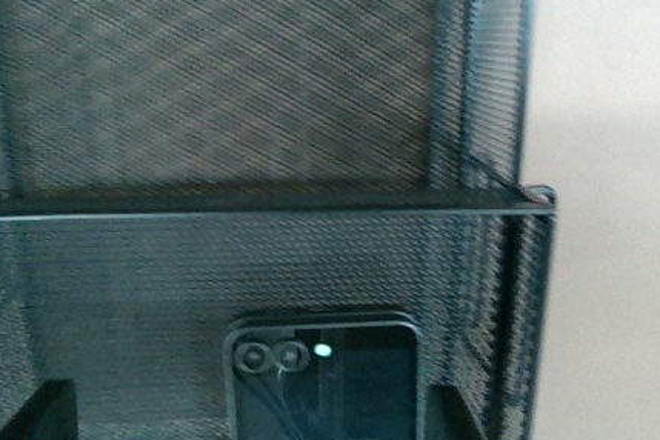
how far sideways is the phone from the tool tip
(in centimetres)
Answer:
right 2.2
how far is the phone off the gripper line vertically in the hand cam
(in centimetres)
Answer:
down 2.9
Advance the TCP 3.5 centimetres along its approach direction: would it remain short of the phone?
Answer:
yes
